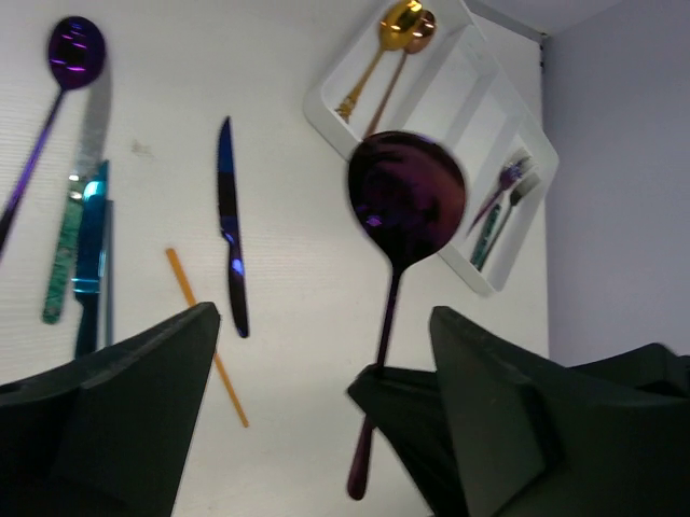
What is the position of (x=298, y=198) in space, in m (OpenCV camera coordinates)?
(-0.045, -0.070, 0.445)

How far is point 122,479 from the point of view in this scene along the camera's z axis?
87 mm

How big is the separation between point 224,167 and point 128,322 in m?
0.164

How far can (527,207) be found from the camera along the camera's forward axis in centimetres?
65.1

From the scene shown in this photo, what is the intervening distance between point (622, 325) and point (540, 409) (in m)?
0.708

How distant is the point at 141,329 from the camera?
36.1 cm

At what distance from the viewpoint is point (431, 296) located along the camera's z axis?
549 millimetres

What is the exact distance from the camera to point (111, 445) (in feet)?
0.272

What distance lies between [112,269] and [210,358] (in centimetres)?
25.3

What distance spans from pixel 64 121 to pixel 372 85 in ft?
1.057

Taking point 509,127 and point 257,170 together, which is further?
point 509,127

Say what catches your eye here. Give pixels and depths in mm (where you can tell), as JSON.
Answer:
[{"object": "white cutlery tray", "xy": [323, 113], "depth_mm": 428}, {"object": "purple spoon", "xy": [406, 199]}, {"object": "table", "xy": [270, 54], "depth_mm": 429}]

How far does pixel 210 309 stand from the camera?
0.146 metres

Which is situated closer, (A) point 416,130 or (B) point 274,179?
(B) point 274,179

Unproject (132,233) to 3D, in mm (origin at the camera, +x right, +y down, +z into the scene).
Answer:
(-178, -28, 358)

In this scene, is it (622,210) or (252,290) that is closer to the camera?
(252,290)

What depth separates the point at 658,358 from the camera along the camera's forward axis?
0.144 m

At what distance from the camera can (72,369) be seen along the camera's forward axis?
0.087m
